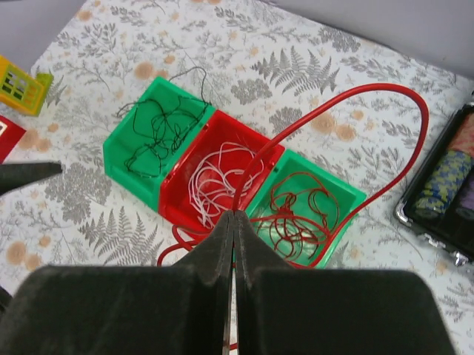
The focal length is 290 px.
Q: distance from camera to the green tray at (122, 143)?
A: Depth: 46.2 centimetres.
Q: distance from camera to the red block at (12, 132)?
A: Depth: 55.3 centimetres.
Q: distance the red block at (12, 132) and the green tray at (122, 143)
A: Just about 26.8 centimetres.
